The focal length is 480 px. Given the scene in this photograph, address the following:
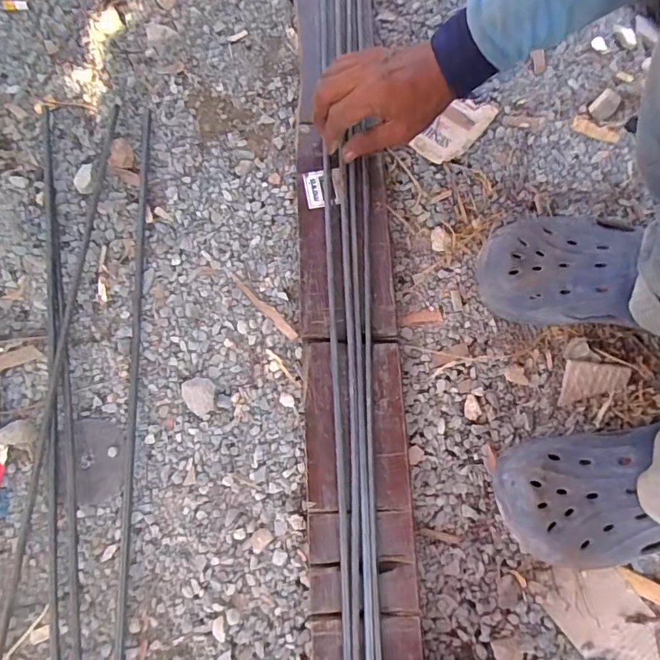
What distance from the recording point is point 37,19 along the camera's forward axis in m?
0.55

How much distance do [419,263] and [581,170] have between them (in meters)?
0.22

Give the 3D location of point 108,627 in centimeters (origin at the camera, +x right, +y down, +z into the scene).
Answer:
(-18.9, 25.4, 41.1)

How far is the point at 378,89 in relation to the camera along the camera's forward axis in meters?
0.41

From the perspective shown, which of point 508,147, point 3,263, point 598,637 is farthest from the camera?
point 508,147

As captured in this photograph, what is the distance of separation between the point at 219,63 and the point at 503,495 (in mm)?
542

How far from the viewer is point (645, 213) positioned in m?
0.52

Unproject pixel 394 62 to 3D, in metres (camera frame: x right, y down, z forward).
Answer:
(0.056, -0.233, 0.419)

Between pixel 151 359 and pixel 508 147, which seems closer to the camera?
pixel 151 359

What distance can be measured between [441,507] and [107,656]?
31.2cm

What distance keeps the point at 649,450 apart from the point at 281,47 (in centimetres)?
56.1

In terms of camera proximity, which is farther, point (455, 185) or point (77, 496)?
point (455, 185)

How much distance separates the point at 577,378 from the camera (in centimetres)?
45.5

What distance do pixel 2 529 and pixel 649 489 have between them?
1.780ft

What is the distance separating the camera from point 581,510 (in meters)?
0.39

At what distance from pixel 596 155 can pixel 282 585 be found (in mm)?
553

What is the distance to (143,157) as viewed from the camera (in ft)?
1.72

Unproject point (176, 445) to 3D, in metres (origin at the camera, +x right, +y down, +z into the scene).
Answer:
(-0.144, 0.108, 0.451)

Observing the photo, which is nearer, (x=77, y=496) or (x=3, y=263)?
(x=77, y=496)

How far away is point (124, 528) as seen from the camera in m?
0.43

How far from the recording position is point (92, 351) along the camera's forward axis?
1.539 feet

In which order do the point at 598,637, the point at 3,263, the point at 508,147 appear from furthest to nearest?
the point at 508,147 → the point at 3,263 → the point at 598,637

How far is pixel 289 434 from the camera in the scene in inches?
17.86
